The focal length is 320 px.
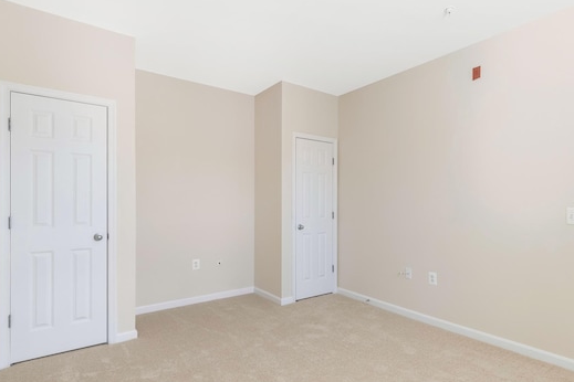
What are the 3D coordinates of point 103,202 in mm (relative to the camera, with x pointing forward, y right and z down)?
(2933, -1580, 108)

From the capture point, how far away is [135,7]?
2.64 m

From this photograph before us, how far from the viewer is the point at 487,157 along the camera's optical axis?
282 centimetres

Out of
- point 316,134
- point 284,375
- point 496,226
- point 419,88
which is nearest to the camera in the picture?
point 284,375

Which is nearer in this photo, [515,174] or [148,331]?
[515,174]

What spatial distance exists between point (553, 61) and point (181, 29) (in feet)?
9.91

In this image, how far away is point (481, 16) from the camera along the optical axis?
8.26ft

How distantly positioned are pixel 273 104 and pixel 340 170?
124 cm

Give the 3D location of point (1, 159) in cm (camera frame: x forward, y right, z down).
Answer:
(257, -210, -23)

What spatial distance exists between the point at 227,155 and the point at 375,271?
2.41m

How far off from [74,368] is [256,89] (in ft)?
11.4

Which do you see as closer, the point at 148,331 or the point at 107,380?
the point at 107,380

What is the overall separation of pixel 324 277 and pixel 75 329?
9.02 feet

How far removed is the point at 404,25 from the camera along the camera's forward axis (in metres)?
2.71

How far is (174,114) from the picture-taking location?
400 centimetres

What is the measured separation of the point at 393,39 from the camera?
292 centimetres

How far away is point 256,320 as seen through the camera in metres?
3.39

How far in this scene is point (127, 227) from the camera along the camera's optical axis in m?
3.01

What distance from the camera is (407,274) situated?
345 cm

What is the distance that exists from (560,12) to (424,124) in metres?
1.32

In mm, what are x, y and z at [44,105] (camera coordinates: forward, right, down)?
(2739, -1900, -669)

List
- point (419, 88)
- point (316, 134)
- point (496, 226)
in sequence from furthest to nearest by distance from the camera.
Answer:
point (316, 134), point (419, 88), point (496, 226)

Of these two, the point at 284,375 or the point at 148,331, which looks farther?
the point at 148,331
